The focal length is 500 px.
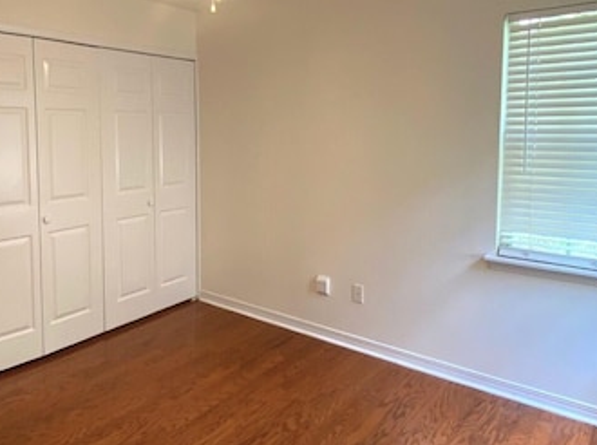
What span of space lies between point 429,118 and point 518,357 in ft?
4.40

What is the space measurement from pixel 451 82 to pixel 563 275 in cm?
112

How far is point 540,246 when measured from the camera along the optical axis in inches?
101

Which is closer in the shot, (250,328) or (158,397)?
(158,397)

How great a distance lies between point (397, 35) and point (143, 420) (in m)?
2.45

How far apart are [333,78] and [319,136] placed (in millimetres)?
382

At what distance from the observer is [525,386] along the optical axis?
2.70m

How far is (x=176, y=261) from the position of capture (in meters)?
3.91

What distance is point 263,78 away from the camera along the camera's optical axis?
3438 mm

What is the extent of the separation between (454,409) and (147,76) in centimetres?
284

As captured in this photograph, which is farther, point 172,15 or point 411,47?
point 172,15

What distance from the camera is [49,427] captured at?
2.40 meters

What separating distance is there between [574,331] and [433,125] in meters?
1.24

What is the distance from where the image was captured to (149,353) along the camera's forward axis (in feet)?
10.4

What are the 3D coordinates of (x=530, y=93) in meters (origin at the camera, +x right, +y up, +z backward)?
(1.14, 0.65, -2.46)

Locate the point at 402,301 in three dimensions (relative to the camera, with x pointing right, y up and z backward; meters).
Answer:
(0.61, -0.46, -3.04)

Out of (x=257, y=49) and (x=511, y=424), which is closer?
(x=511, y=424)

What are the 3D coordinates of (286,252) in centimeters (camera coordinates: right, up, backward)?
(-9, -20, -354)

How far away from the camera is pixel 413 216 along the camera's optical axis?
9.54 ft

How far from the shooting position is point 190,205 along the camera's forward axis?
13.0 ft

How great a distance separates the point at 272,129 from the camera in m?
3.45
